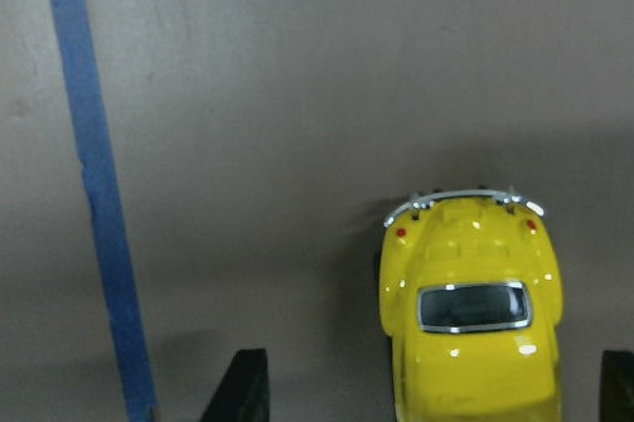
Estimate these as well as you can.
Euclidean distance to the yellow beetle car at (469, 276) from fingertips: 38 millimetres.
